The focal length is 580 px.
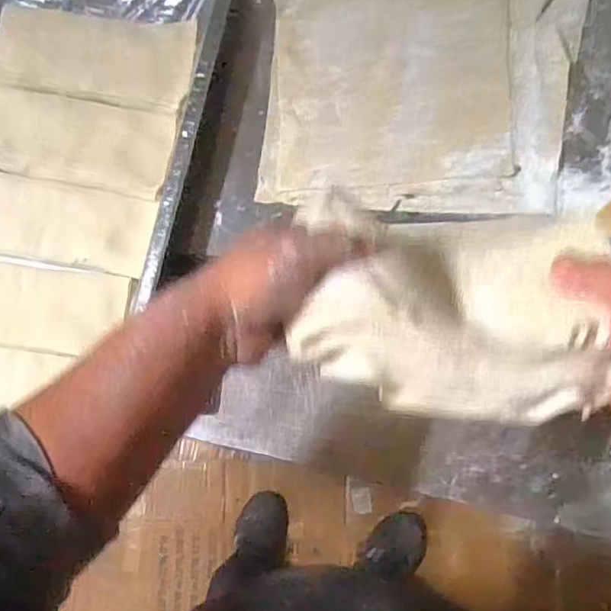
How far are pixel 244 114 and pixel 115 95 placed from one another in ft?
0.470

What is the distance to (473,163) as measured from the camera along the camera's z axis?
2.139ft

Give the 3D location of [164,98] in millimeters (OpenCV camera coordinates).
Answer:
(-157, -213, 665)

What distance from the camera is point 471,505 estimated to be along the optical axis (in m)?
0.567

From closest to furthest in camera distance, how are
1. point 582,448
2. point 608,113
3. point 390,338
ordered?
point 390,338
point 582,448
point 608,113

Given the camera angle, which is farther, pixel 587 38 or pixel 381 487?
pixel 587 38

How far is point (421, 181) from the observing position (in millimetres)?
647

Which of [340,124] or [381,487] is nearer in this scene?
[381,487]

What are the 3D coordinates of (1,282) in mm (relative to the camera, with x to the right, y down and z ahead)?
(-327, -23, 599)

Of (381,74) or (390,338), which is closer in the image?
(390,338)

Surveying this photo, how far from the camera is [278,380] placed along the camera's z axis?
58.9cm

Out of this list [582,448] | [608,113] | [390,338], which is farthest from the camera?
[608,113]

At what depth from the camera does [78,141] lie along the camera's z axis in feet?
2.150

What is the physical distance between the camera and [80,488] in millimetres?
294

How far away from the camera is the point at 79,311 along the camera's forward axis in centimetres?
60.7

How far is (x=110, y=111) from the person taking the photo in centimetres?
66.0

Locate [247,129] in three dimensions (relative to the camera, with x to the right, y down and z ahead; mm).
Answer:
(-67, -175, 656)

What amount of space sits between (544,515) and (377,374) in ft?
0.970

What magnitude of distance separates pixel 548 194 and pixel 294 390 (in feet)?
0.995

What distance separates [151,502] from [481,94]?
3.281 feet

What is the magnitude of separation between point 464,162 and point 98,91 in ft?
1.284

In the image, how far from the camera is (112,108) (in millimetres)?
661

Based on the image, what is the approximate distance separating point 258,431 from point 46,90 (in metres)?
0.438
